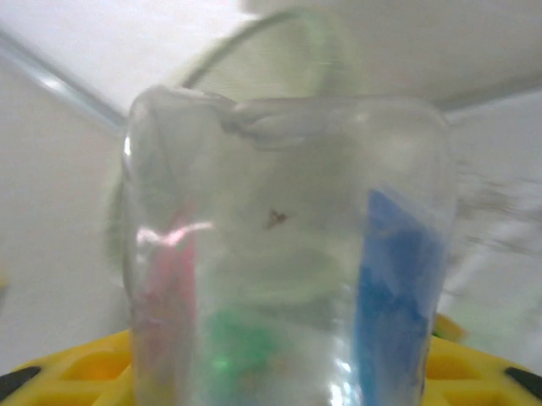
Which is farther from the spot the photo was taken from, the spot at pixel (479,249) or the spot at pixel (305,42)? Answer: the spot at pixel (479,249)
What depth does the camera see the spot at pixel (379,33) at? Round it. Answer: around 43 centimetres
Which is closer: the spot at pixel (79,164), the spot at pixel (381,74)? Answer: the spot at pixel (381,74)
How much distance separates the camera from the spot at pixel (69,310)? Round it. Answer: around 71 centimetres
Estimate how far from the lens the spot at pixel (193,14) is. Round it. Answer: around 48 centimetres
